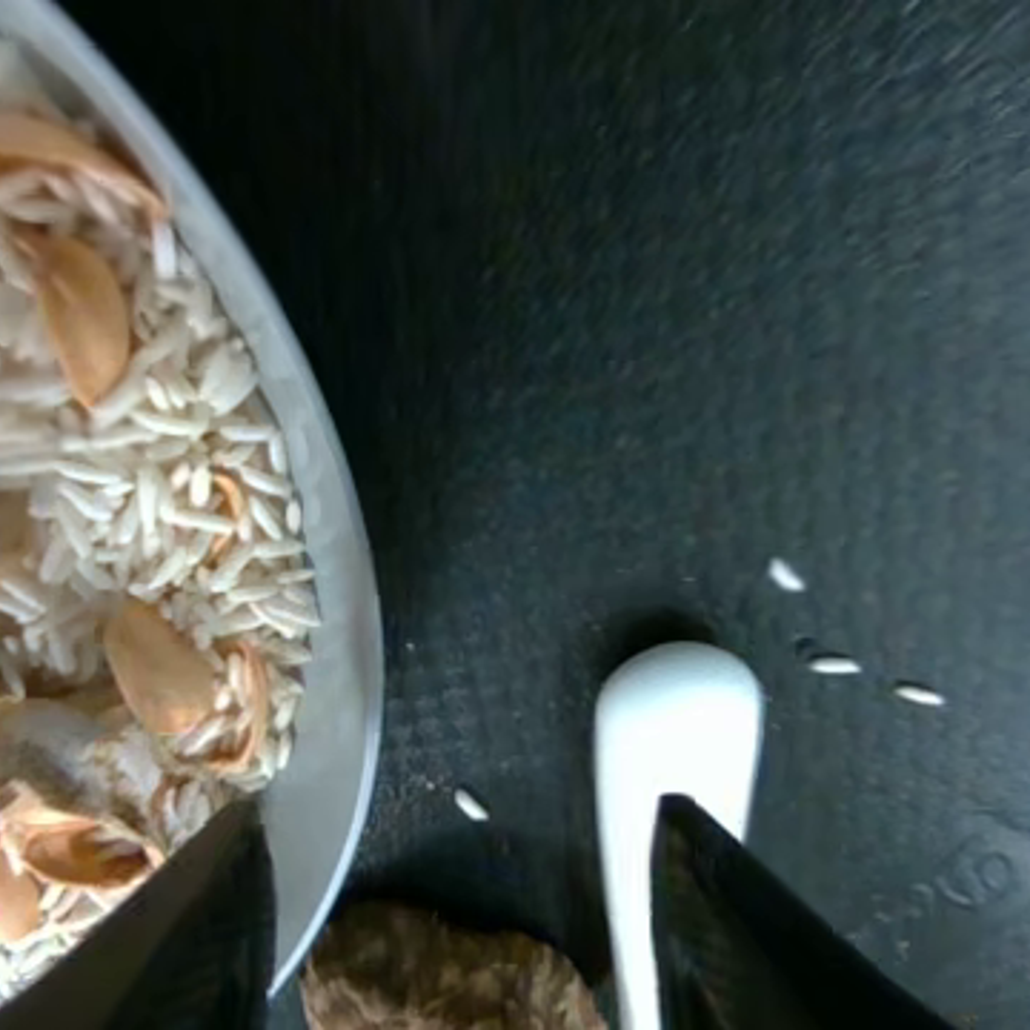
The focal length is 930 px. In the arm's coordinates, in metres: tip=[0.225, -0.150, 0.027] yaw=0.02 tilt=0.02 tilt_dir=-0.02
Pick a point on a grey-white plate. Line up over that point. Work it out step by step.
Grey-white plate: pixel (330, 545)
Where the gripper would land: (456, 650)
Gap right in the image ≈ -0.015 m
Gap up in the image ≈ 0.023 m
Image right, in the arm's axes = (cos(yaw), sin(yaw)) = (cos(0.02), sin(0.02)) = (1.000, 0.020)
Image up, in the arm's axes = (-sin(yaw), cos(yaw)) = (-0.020, 1.000)
Move = gap right × image right + gap up × image up = -0.015 × (1.000, 0.020) + 0.023 × (-0.020, 1.000) = (-0.015, 0.023) m
Goal = tip + move = (0.225, -0.150) + (-0.015, 0.023) = (0.210, -0.127) m
Length of the move = √((-0.015)² + 0.023²) = 0.027 m
Already lined up (within 0.02 m)? 0.027 ≥ 0.02, so no
